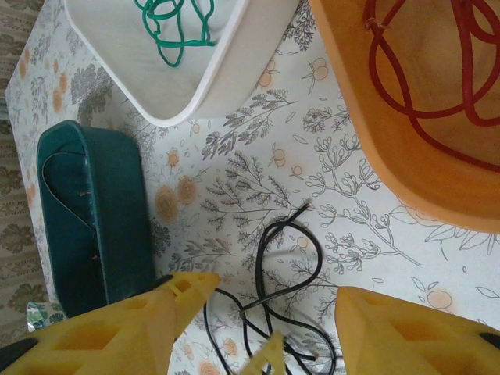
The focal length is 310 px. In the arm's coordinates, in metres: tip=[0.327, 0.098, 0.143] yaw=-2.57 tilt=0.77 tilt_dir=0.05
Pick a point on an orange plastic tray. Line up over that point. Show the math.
Orange plastic tray: pixel (457, 191)
Going straight down, the gripper lands at: (386, 228)
Offset right in the image ≈ 0.041 m
Offset up in the image ≈ 0.028 m
Image right, in the arm's axes = (cos(yaw), sin(yaw)) = (cos(-2.57), sin(-2.57)) = (-0.841, -0.541)
Image up, in the arm's axes = (-sin(yaw), cos(yaw)) = (0.541, -0.841)
Move = offset right × image right + offset up × image up = 0.041 × (-0.841, -0.541) + 0.028 × (0.541, -0.841) = (-0.019, -0.046) m
New position = tip + move = (0.327, 0.098) + (-0.019, -0.046) = (0.308, 0.052) m
Distance to move = √((-0.019)² + (-0.046)²) = 0.050 m
Lined up before the move (within 0.02 m)? 0.050 ≥ 0.02, so no
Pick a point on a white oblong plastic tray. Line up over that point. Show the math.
White oblong plastic tray: pixel (214, 78)
Going straight down, the gripper lands at: (386, 228)
Offset right in the image ≈ -0.085 m
Offset up in the image ≈ 0.095 m
Image right, in the arm's axes = (cos(yaw), sin(yaw)) = (cos(-2.57), sin(-2.57)) = (-0.841, -0.541)
Image up, in the arm's axes = (-sin(yaw), cos(yaw)) = (0.541, -0.841)
Move = offset right × image right + offset up × image up = -0.085 × (-0.841, -0.541) + 0.095 × (0.541, -0.841) = (0.123, -0.034) m
New position = tip + move = (0.327, 0.098) + (0.123, -0.034) = (0.450, 0.064) m
Distance to move = √(0.123² + (-0.034)²) = 0.128 m
Lined up before the move (within 0.02 m)? 0.128 ≥ 0.02, so no
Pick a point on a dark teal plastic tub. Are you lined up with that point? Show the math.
Dark teal plastic tub: pixel (70, 172)
Going straight down, the gripper lands at: (386, 228)
Offset right in the image ≈ -0.414 m
Offset up in the image ≈ 0.033 m
Image right, in the arm's axes = (cos(yaw), sin(yaw)) = (cos(-2.57), sin(-2.57)) = (-0.841, -0.541)
Image up, in the arm's axes = (-sin(yaw), cos(yaw)) = (0.541, -0.841)
Move = offset right × image right + offset up × image up = -0.414 × (-0.841, -0.541) + 0.033 × (0.541, -0.841) = (0.366, 0.196) m
New position = tip + move = (0.327, 0.098) + (0.366, 0.196) = (0.693, 0.294) m
Distance to move = √(0.366² + 0.196²) = 0.415 m
Lined up (within 0.02 m)? 0.415 ≥ 0.02, so no
